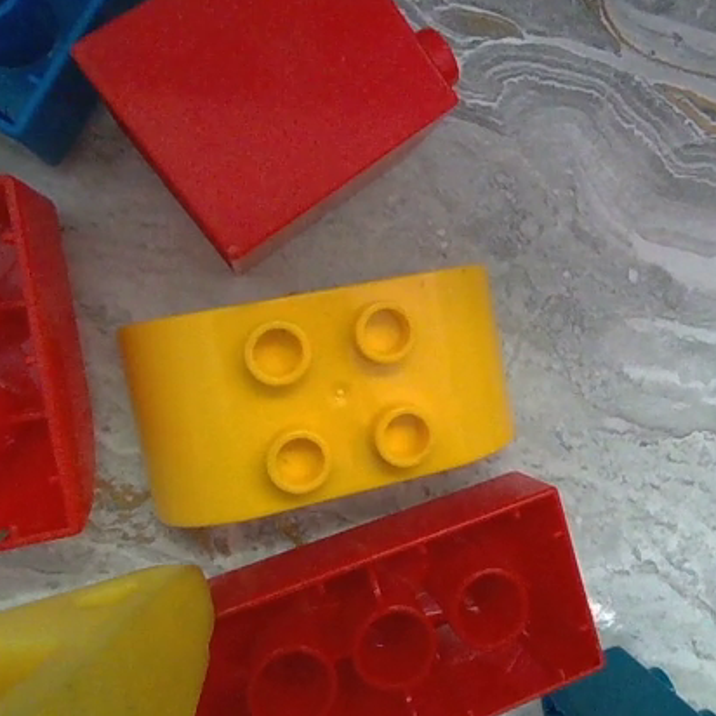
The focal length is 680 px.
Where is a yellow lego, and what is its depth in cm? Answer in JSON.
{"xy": [317, 397], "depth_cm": 10.2}
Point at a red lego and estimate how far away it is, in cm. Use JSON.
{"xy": [397, 629], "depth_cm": 10.6}
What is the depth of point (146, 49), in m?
0.083
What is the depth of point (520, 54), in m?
0.130
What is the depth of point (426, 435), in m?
0.105
